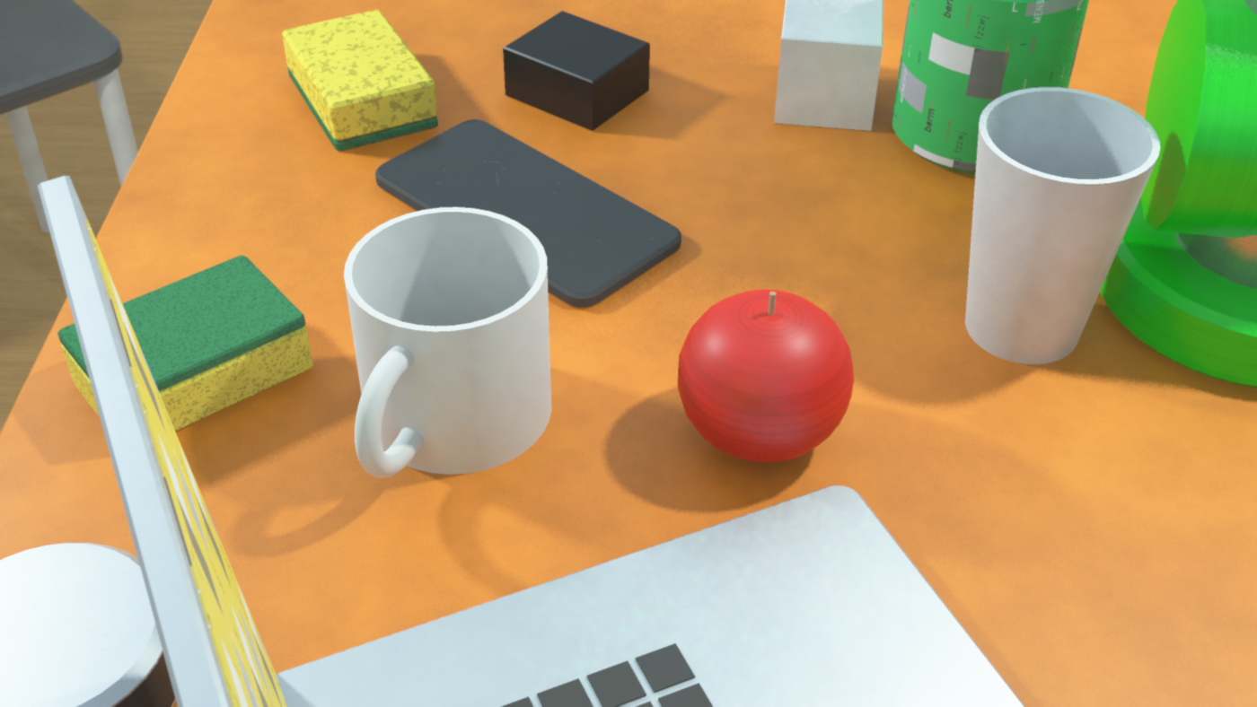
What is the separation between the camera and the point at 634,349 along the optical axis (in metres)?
0.676

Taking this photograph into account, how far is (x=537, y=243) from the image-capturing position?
1.991 ft

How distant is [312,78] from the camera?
79.9 centimetres

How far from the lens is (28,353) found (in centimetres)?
194.7

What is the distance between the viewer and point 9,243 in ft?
6.979

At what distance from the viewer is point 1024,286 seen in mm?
640

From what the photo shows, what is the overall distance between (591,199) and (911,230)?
0.163m

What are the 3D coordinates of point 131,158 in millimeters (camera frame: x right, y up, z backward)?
(-580, 228, -1726)

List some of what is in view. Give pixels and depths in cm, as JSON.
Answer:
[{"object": "cup", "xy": [1050, 219], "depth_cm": 60.9}, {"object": "sponge", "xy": [360, 80], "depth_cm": 79.5}]

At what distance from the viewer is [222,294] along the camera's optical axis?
0.654 meters

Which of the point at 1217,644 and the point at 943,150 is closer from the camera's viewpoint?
the point at 1217,644

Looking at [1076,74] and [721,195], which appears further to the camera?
[1076,74]

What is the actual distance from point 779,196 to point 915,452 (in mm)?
192

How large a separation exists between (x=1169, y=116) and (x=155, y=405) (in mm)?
469

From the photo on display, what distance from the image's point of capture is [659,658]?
1.737ft

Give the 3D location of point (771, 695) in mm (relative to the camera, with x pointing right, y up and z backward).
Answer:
(50, -120, -519)

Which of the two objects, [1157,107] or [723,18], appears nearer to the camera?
[1157,107]

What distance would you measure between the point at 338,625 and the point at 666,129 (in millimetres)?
369
